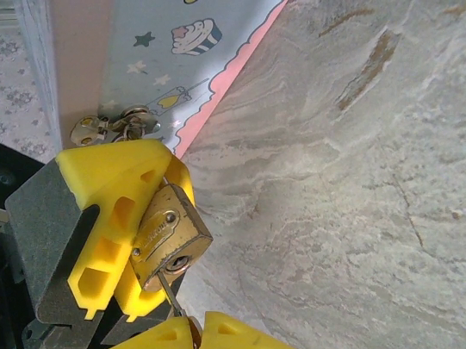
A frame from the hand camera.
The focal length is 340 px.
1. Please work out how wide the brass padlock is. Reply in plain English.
Roughly 30 millimetres.
